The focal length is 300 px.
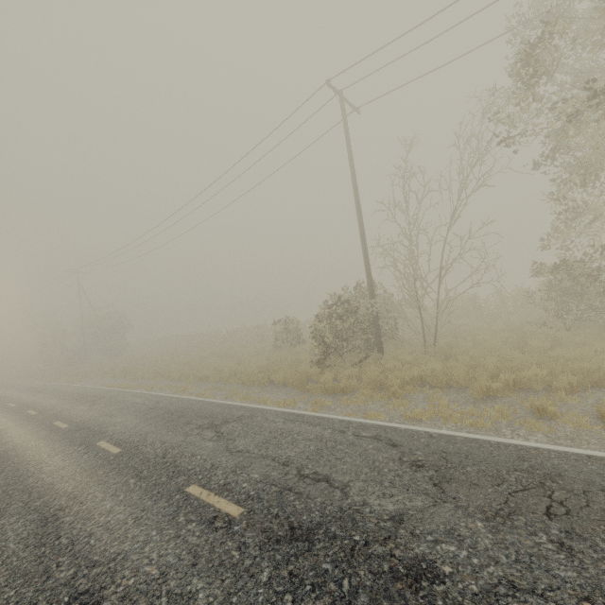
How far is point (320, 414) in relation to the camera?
8.12 m

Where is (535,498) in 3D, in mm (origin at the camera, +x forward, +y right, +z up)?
(3873, 2983, -2511)

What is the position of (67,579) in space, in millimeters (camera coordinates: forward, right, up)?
(3955, -3071, -3615)

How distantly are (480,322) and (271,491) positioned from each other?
14195mm

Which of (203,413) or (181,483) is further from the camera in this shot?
(203,413)

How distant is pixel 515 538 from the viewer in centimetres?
334

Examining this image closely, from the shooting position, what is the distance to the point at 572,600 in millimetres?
2641

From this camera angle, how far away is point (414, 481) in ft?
15.1

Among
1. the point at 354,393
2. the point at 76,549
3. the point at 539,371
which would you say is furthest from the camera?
the point at 354,393

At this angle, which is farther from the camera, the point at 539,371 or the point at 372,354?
the point at 372,354

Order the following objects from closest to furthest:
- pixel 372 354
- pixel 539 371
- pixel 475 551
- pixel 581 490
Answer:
pixel 475 551, pixel 581 490, pixel 539 371, pixel 372 354

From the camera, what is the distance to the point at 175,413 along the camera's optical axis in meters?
10.3

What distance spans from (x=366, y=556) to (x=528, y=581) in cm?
155

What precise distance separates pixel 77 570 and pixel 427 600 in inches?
175

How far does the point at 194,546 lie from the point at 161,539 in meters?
0.63

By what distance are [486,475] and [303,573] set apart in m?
2.98

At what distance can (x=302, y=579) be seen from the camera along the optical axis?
10.8 feet

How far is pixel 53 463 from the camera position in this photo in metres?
7.80

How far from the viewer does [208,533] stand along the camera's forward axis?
4.26 m

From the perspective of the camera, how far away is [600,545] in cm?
309

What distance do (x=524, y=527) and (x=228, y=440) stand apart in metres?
5.84
